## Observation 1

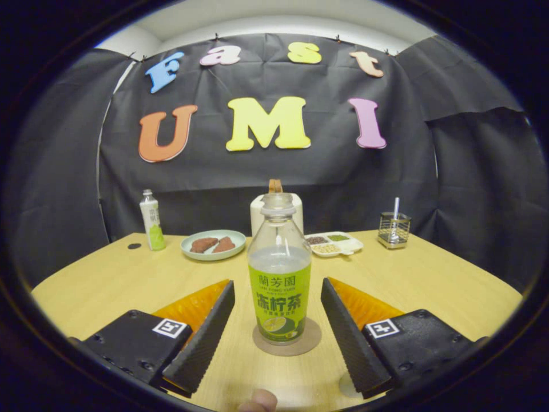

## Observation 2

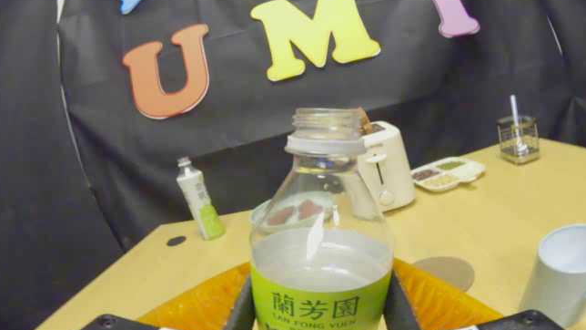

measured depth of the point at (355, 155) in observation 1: 707 mm
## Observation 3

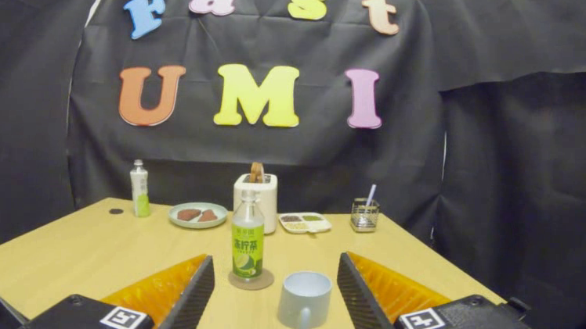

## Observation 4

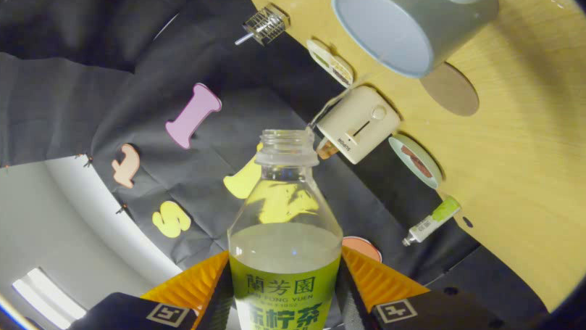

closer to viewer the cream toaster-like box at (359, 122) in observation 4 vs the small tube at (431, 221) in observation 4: the cream toaster-like box
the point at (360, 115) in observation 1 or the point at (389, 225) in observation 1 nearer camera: the point at (389, 225) in observation 1
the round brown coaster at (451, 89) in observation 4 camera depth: 235 mm
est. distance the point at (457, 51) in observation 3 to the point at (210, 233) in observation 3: 1348 mm
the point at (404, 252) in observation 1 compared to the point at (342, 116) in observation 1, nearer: the point at (404, 252) in observation 1
